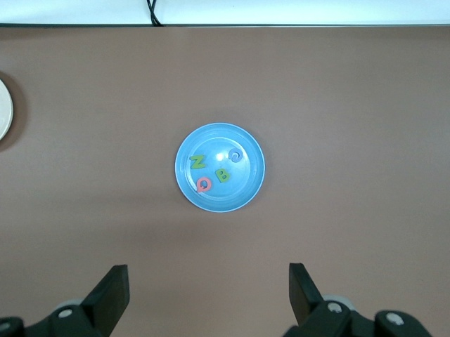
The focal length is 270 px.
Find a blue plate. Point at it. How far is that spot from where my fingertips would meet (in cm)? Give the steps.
Where the fingertips would meet: at (208, 268), depth ~ 16.4 cm
Blue plate: at (220, 201), depth ~ 61.6 cm
Forward = object depth - fingertip depth = 61.6 - 16.4 = 45.2 cm
Right of the fingertips ~ -0.3 cm
Down from the fingertips ~ 1.2 cm
Distance = sqrt(forward**2 + right**2 + down**2) = sqrt(45.2**2 + (-0.3)**2 + 1.2**2) = 45.2 cm
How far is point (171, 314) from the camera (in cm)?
62.9
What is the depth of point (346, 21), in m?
0.618
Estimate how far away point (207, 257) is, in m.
0.629
